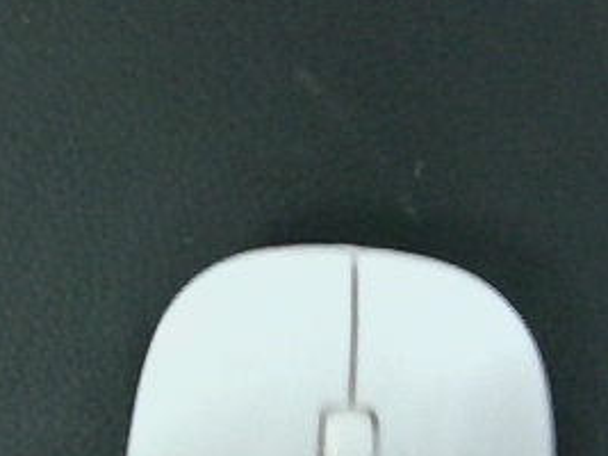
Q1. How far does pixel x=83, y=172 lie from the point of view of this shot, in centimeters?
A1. The depth is 15.2 centimeters.

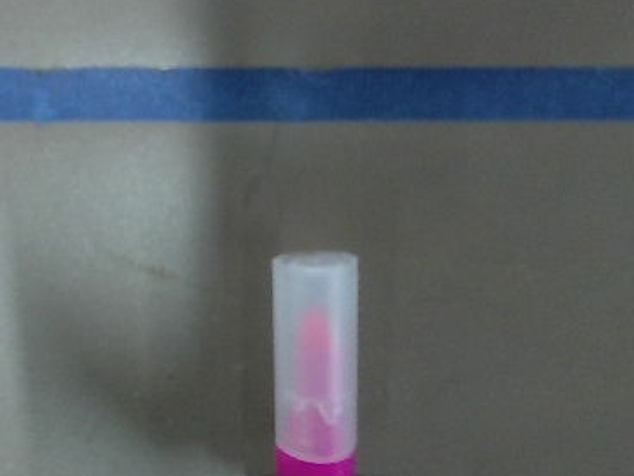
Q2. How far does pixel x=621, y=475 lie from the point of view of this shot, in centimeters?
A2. The depth is 18.8 centimeters.

